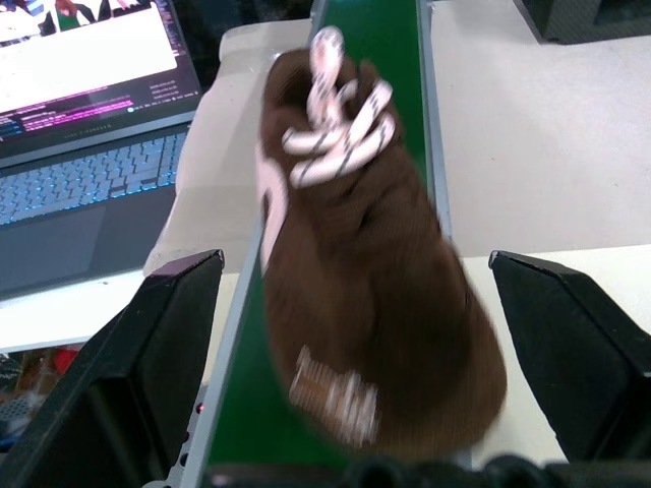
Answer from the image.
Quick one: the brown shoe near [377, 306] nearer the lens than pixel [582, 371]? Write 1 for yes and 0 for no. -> 0
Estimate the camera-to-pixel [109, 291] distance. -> I'd estimate 14 inches.
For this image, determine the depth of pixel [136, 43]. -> Around 17 inches.
